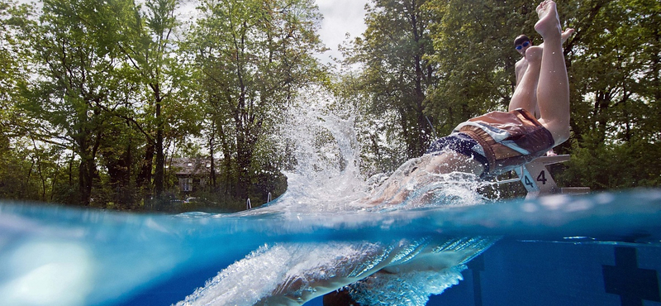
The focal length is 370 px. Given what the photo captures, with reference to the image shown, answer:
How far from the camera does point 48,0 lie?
17.1m

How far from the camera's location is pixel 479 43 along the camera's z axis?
12.7 meters

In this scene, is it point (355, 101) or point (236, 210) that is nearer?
point (236, 210)

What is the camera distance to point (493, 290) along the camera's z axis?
2863 mm

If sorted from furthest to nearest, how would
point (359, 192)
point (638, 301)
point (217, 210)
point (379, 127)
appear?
point (379, 127)
point (217, 210)
point (359, 192)
point (638, 301)

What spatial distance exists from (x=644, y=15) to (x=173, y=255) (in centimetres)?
1526

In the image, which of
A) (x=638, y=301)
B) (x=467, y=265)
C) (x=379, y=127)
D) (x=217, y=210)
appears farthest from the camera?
(x=379, y=127)

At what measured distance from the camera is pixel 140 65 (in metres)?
17.3

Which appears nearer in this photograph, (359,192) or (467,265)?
(467,265)

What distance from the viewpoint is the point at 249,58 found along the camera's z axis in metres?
20.4

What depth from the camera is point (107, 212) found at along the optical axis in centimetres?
221

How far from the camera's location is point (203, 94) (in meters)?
19.8

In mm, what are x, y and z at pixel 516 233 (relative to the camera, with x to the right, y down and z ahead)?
(1314, 568, 2607)

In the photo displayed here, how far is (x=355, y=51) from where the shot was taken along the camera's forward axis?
20.9 meters

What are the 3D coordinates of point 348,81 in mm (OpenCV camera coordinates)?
(1011, -4069, 21047)

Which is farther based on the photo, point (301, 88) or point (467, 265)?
point (301, 88)

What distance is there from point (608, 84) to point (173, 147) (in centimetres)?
2099

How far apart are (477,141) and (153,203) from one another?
56.3ft

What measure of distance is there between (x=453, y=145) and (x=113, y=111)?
19320 millimetres

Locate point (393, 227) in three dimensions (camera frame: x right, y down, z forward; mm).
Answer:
(428, 506, 2504)

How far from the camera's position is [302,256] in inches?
99.7

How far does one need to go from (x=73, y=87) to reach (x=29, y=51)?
8.59ft

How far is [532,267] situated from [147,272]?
8.51 ft
